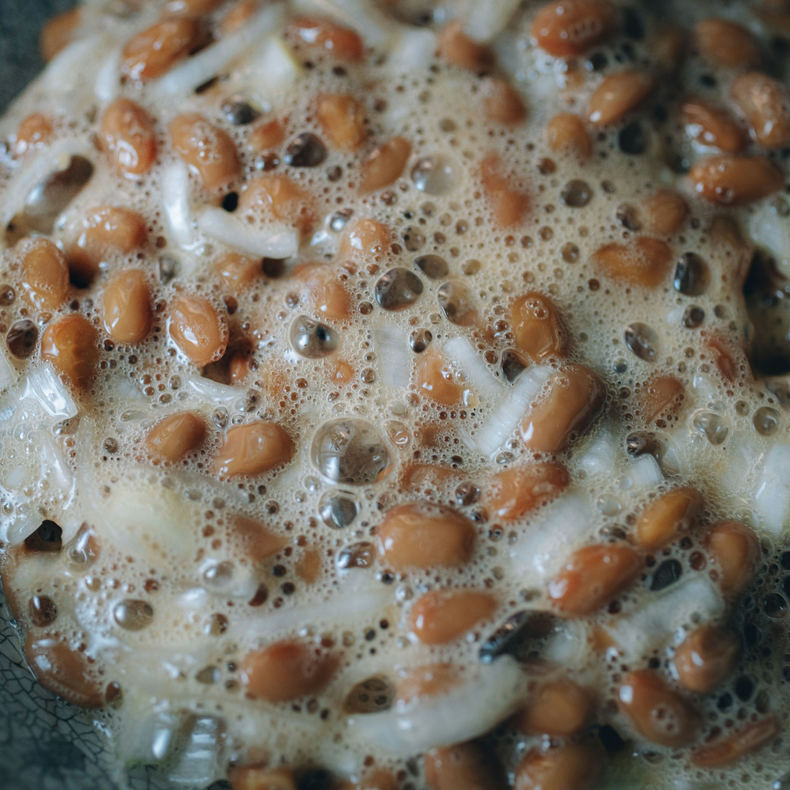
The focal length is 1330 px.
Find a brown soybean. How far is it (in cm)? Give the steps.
Pixel: (286, 672)
Edge pixels: (240, 675), (336, 666)
Span in the image = sqrt((336 - 240)^2 + (675 - 666)^2) = 96 px
Actual span ≈ 1.1 cm
Distance = focal length * actual span / span in the image = 1330 * 1.1 / 96 = 15.2 cm
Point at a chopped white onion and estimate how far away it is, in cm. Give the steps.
Pixel: (448, 713)
Edge pixels: (363, 739), (524, 682)
Span in the image = sqrt((524 - 363)^2 + (739 - 682)^2) = 171 px
Actual span ≈ 1.9 cm
Distance = focal length * actual span / span in the image = 1330 * 1.9 / 171 = 14.8 cm
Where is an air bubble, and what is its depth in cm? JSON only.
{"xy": [350, 451], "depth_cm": 16.2}
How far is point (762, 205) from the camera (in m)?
0.176
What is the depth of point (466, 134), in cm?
17.6
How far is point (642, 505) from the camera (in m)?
0.158
